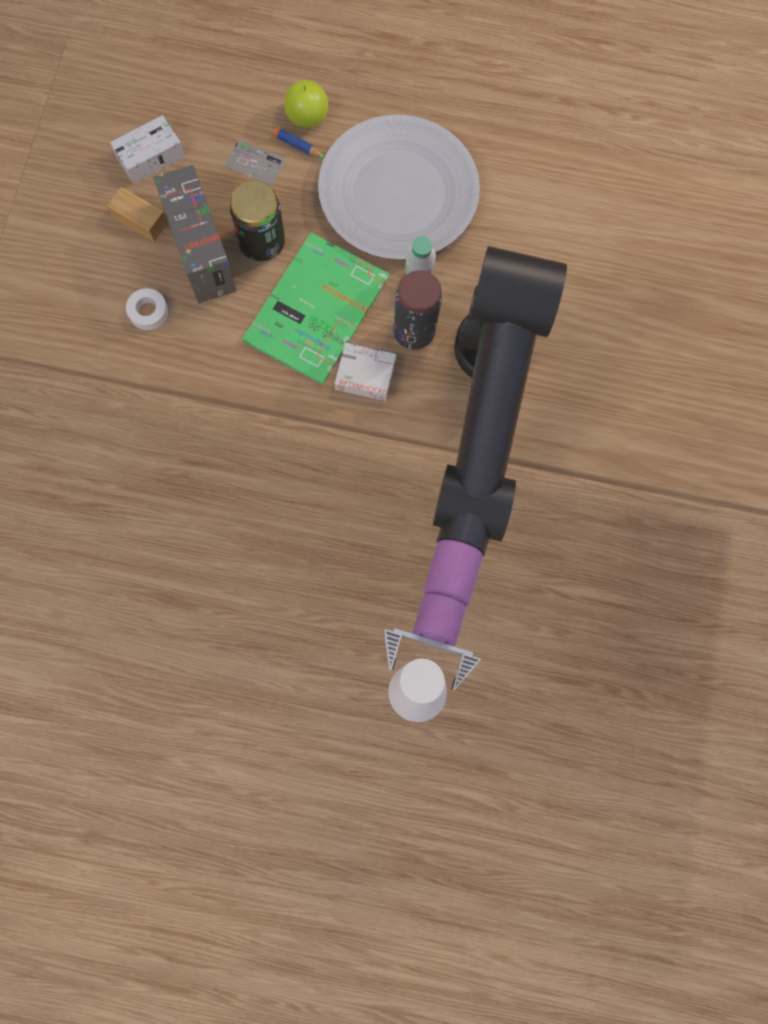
- Tell me the distance between the bottle seen at column 420, row 256 and the card seen at column 255, row 162. I need it in feet. A rough figure will do. Reply in plain English.
- Approximately 1 foot.
- Tell me how far into the scene the bottle seen at column 420, row 256 sits, measured from the camera. I need it in feet. A rough figure will do. Reply in plain English.
- Approximately 4 feet.
- How much is the distance from the box seen at column 365, row 371 to the jar seen at column 257, row 220, in feet? A rough figure will do. Reply in plain English.
- Straight line: 1 foot.
- the box seen at column 365, row 371 further than 6.2 feet from cam
- no
- Quick one: depth of the jar seen at column 257, row 220, in feet? A rough figure will do. Reply in plain English.
- It's roughly 4 feet from the lens.
- Is point column 374, row 885 or is the card seen at column 255, row 162 the farther one from the camera? Reply in plain English.
- The farther one is point column 374, row 885.
- What's the distance from my viewpoint to point column 353, row 182, in feet? A rough figure will do. Reply in plain English.
- The camera is 5 feet from point column 353, row 182.
- What is the depth value of point column 415, row 502, in feet? A rough figure will do. Reply in plain English.
- Estimated at 7 feet.
